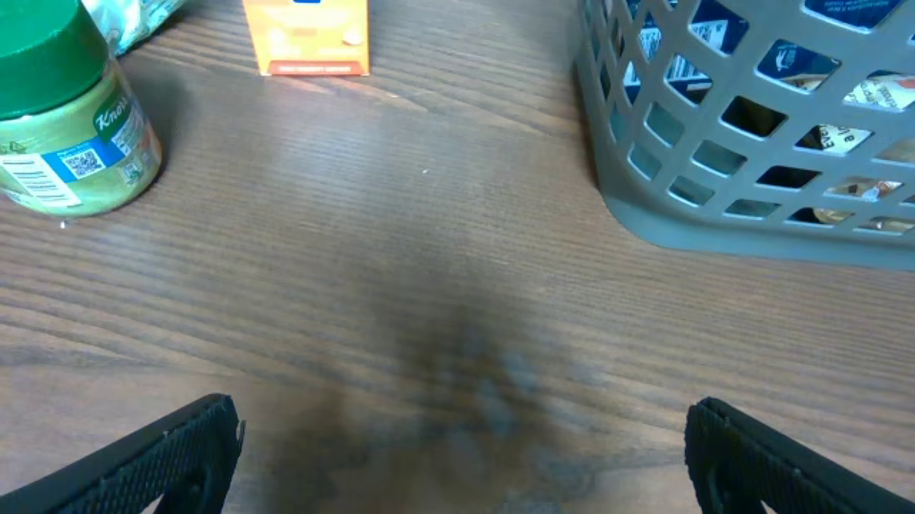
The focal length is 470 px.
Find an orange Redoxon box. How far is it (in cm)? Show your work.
Location: (309, 33)
Edge pixels: (252, 37), (368, 37)
Size in pixels = 368 - 252 = 116 px
Physical size ≈ 6.6 cm
Distance = focal length * physical size / size in pixels = 470 * 6.6 / 116 = 26.7 cm
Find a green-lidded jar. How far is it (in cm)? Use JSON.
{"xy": [80, 150], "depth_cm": 19.1}
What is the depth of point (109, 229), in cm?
21.5
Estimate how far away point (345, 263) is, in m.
0.22
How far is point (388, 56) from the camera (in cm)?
31.7
